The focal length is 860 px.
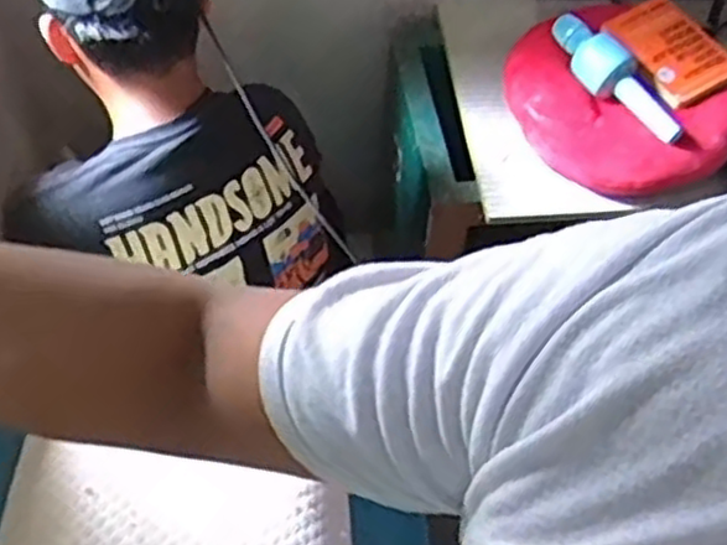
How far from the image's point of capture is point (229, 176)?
3.594 feet

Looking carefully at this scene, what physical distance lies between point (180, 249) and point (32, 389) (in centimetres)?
69.7

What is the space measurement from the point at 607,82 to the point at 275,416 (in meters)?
1.057

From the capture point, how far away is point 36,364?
0.379 metres

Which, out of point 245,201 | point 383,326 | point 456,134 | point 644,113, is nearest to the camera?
point 383,326

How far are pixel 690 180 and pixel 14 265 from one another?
1068 millimetres

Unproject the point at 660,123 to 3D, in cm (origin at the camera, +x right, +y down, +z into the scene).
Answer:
(42.7, -21.5, 121.5)

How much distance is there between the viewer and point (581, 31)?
1290 mm

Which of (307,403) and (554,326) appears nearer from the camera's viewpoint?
(554,326)

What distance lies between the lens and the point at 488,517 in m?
0.271

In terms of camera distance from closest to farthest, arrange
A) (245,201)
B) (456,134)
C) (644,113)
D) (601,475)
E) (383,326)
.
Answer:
(601,475) → (383,326) → (245,201) → (644,113) → (456,134)

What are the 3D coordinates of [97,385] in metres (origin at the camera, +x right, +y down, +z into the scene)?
(-0.117, 0.050, 0.390)

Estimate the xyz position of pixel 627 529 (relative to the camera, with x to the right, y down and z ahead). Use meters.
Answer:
(0.070, 0.068, 0.225)

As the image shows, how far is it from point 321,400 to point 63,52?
867 mm

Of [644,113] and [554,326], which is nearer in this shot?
[554,326]

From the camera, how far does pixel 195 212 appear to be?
3.524 ft

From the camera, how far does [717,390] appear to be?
0.215m

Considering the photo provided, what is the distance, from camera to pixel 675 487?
0.716ft

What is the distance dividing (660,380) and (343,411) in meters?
0.137

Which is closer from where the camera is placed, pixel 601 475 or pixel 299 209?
pixel 601 475

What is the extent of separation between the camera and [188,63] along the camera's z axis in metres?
1.040

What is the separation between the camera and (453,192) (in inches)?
51.30

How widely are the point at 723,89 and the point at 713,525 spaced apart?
46.64 inches
